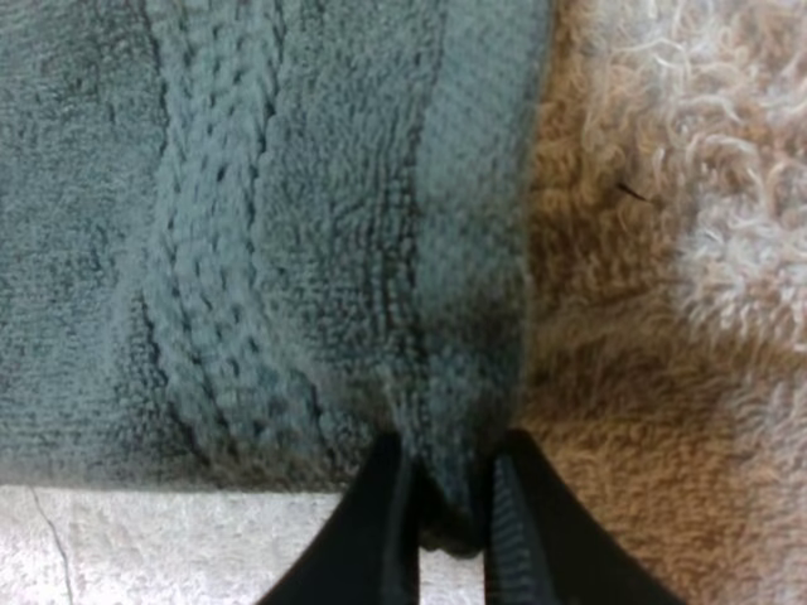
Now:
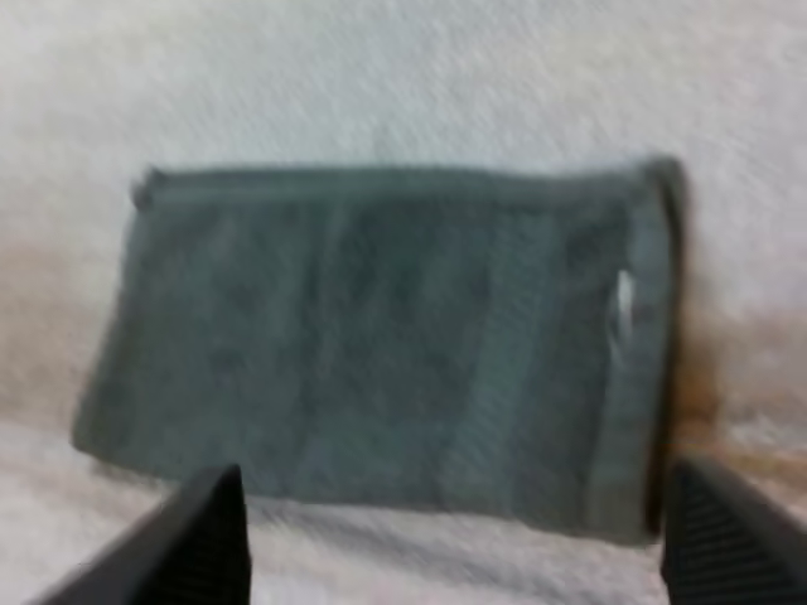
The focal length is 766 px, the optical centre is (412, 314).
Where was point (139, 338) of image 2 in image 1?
out of view
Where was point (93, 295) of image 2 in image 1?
out of view
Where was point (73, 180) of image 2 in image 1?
out of view
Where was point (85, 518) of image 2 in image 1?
out of view
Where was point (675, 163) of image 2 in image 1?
out of view
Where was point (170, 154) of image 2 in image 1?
out of view
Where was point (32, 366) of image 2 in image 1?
out of view
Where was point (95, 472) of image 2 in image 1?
out of view
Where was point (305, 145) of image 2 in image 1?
out of view
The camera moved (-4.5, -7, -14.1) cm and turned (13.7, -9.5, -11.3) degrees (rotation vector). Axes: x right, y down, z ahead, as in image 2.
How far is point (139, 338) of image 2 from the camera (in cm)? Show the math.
Match in image 1: out of view, so can't triangulate
Depth ≈ 40.0 cm
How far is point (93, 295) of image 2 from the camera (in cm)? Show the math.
Match in image 1: out of view, so can't triangulate
Depth ≈ 42.1 cm
